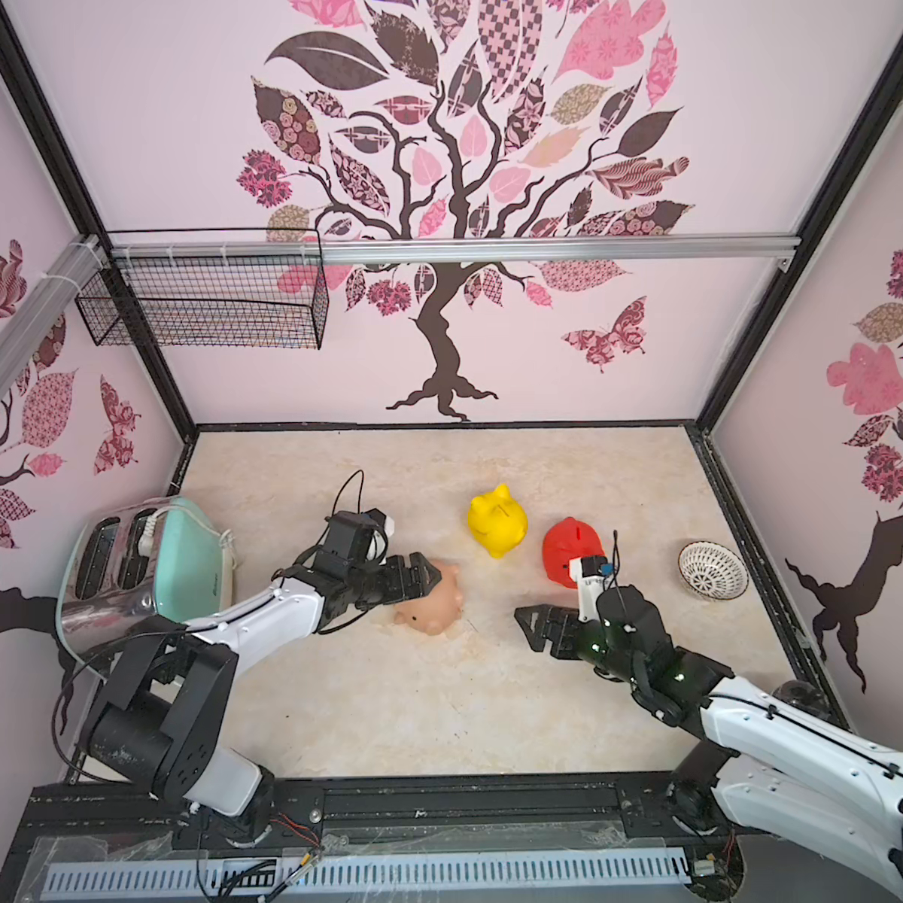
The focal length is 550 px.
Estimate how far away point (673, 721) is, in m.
0.600
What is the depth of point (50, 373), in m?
0.823
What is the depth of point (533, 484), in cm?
113.6
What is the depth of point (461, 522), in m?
1.063
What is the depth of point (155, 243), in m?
0.931
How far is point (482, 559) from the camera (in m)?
1.019
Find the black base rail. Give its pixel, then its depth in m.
(609, 818), 0.754 m
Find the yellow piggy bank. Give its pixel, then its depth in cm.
(495, 518), 96.9 cm
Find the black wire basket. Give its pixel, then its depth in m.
(185, 304), 1.233 m
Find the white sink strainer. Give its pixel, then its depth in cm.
(715, 570), 97.7 cm
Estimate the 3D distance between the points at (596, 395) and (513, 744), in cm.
75.6
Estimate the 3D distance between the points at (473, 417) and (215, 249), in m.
0.622
